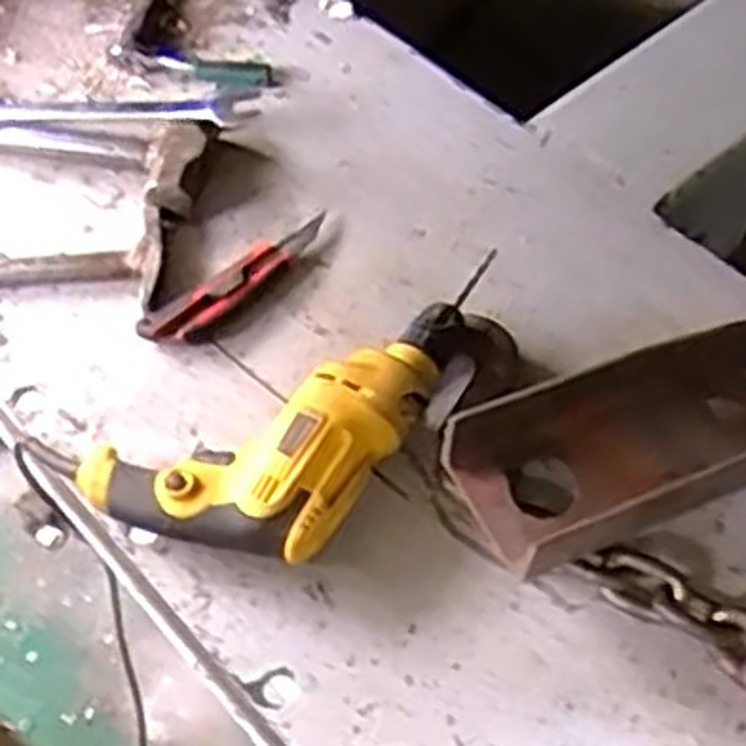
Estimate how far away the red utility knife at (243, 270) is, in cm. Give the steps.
Edges: (141, 337), (326, 217)
Real size across the line of sight ≈ 17.3 cm
Size in the image = √((326 − 141)² + (337 − 217)²) = 221 px
Focal length ≈ 1090 px
Distance from the camera = focal length × real size / size in the image = 1090 × 17.3 / 221 = 85.3 cm
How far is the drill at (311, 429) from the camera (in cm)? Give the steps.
Edges: (70, 472), (492, 259)
Real size across the line of sight ≈ 32.6 cm
Size in the image = √((492 − 70)² + (472 − 259)²) = 473 px
Distance from the camera = focal length × real size / size in the image = 1090 × 32.6 / 473 = 75.1 cm
